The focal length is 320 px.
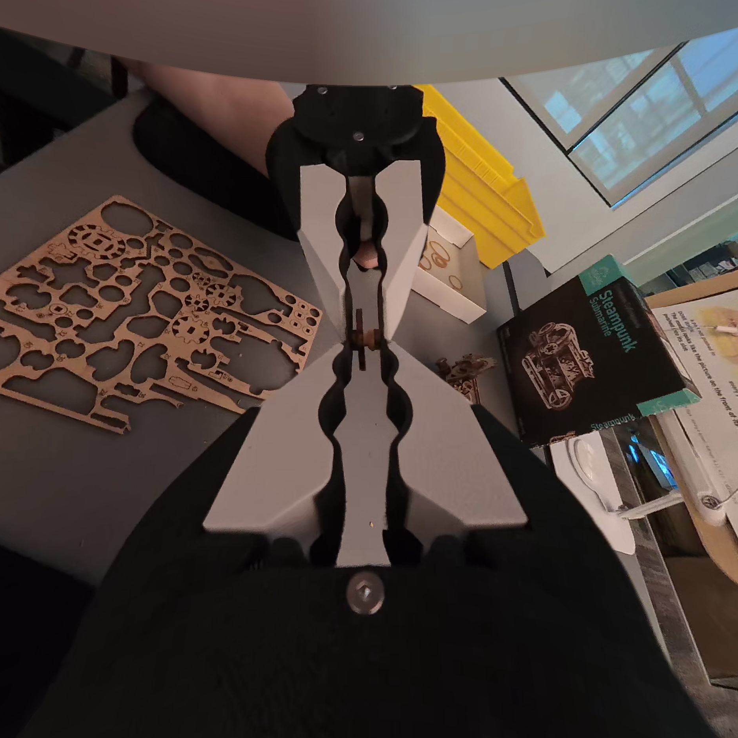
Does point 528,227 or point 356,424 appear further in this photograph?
point 528,227

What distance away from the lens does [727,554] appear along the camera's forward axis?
0.269 meters

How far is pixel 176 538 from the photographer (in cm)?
6.1

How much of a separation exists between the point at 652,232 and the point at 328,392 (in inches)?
145.26

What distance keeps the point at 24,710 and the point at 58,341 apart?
0.543ft

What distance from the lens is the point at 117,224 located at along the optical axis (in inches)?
9.39

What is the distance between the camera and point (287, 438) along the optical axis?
0.276 feet

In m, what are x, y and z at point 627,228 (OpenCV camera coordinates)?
(2.332, -1.265, 2.862)

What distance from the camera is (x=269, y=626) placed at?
0.046 metres

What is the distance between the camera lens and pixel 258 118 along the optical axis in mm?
279

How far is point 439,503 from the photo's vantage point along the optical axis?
67 millimetres

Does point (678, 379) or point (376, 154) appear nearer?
point (376, 154)

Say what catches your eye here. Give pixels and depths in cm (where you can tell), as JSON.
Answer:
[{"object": "white open box", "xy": [446, 271]}, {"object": "yellow plastic bin", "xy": [483, 189], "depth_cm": 48.1}, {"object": "partly built dark wooden model", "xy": [463, 371], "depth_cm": 32.5}]

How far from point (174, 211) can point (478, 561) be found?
0.328m

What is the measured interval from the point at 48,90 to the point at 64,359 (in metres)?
0.410

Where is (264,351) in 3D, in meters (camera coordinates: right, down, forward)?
(-0.085, -0.014, 0.259)

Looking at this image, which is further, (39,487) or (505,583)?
(39,487)

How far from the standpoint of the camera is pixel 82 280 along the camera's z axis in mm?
209
